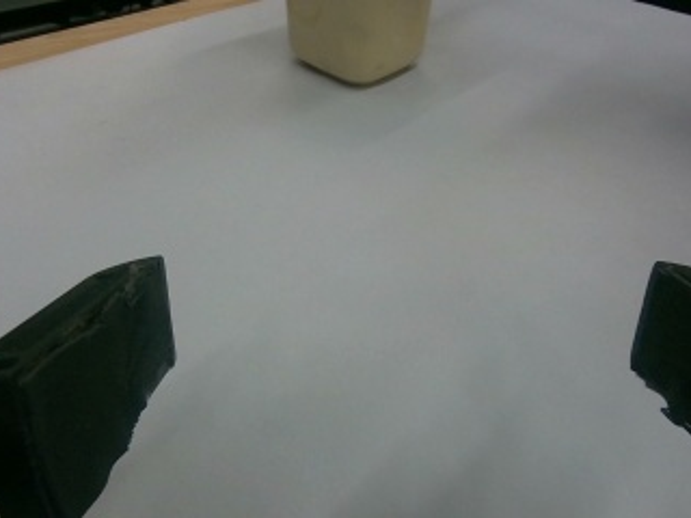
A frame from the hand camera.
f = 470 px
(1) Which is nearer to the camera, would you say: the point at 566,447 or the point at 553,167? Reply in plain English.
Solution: Looks like the point at 566,447.
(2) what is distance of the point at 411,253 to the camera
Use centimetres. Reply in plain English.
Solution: 21.5 cm, roughly.
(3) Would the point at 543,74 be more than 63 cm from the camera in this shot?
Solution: No.
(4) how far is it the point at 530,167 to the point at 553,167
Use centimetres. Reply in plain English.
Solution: ~1.5 cm
